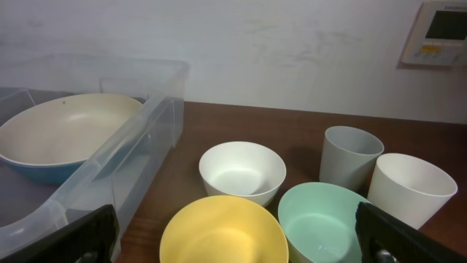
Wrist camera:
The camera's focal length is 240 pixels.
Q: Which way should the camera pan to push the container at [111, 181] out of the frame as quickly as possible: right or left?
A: Right
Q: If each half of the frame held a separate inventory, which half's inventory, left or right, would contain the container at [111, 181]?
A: Left
